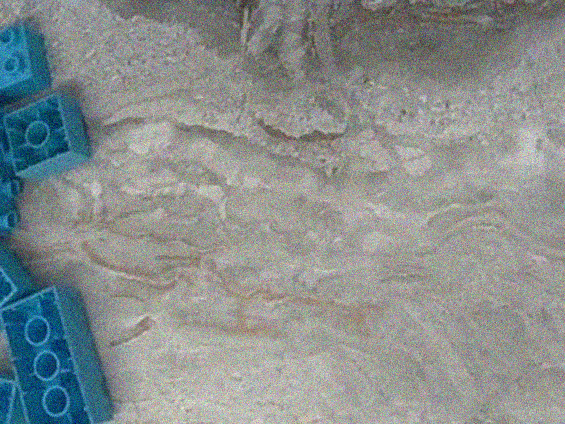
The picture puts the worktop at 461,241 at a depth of 0.313 meters.
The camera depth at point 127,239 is 0.350 meters.
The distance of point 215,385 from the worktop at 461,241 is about 0.122 meters.
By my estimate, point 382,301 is 0.318 meters from the camera.
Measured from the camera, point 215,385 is 0.330 meters away.
